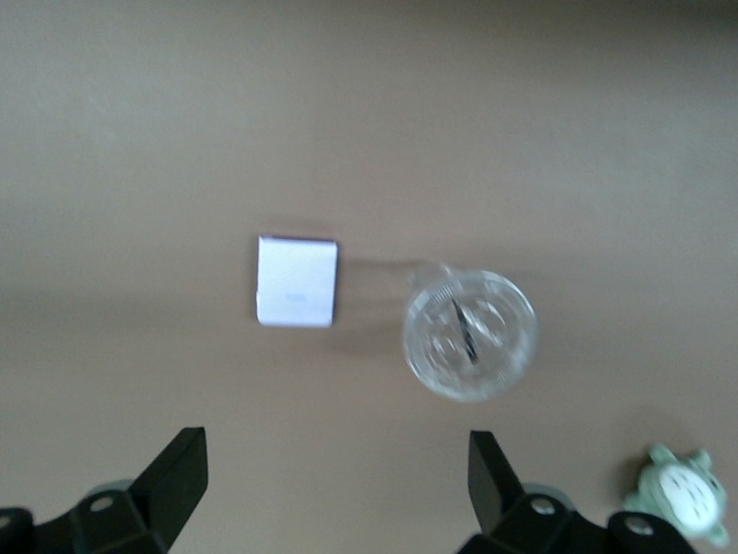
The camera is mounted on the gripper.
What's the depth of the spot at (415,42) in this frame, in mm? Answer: 414mm.
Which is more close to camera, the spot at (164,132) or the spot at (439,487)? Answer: The spot at (164,132).
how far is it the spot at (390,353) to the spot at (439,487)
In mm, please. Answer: 181mm.
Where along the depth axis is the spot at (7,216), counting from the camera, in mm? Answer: 418mm.
